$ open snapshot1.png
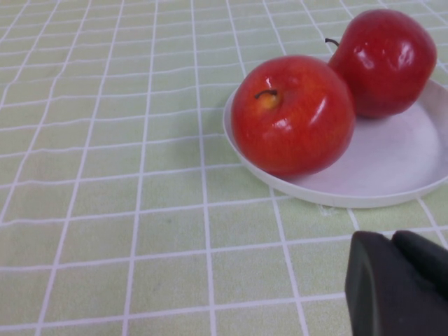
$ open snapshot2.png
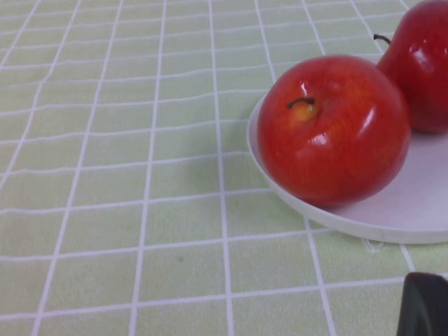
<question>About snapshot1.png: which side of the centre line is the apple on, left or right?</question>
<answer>right</answer>
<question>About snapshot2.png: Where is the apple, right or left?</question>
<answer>right</answer>
